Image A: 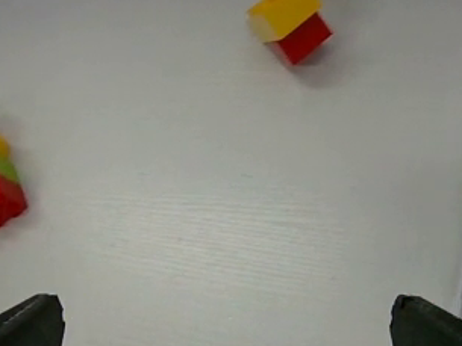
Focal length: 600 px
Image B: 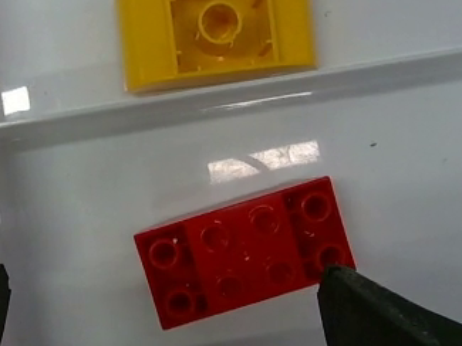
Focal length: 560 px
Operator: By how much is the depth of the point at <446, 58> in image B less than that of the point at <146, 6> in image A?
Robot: 26cm
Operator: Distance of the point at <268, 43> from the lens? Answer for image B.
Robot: Roughly 17cm
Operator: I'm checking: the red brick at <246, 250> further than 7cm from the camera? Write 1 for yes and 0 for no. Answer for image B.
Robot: 1
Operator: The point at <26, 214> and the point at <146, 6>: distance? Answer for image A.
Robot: Roughly 18cm
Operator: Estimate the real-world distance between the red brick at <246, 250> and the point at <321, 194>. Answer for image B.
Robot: Roughly 3cm
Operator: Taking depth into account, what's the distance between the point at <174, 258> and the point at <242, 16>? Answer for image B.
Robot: Roughly 8cm
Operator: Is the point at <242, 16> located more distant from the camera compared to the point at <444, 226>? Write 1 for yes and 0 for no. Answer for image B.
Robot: 0
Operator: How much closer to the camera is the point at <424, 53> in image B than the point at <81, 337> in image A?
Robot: 18cm
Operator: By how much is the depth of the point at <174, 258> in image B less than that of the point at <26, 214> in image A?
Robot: 26cm
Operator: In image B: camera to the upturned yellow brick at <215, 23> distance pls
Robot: Roughly 17cm
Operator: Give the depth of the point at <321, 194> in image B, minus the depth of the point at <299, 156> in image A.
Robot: -20cm
